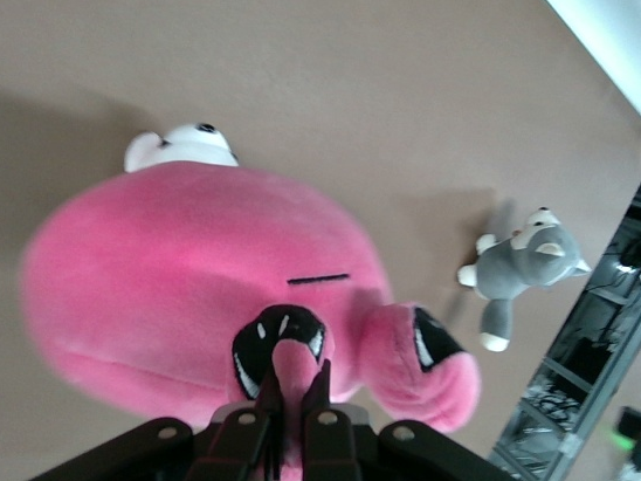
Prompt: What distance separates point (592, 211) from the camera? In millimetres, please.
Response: 1039mm.

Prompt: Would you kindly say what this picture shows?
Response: The picture shows a black gripper at a pink plush toy, with a grey and white stuffed animal nearby on a beige surface.

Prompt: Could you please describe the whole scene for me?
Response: A black gripper is holding part of a large pink plush toy with white bulging eyes and black-and-white patches, above a plain beige surface. A smaller grey and white plush animal lies off to the right. Along the right edge there is a metal frame with dark items and cables behind it, plus a small green glow.

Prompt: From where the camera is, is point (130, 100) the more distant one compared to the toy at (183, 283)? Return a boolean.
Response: True

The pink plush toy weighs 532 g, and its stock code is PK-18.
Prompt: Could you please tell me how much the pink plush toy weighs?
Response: 532 g

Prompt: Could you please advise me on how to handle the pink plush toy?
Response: Grip it gently; it's soft.

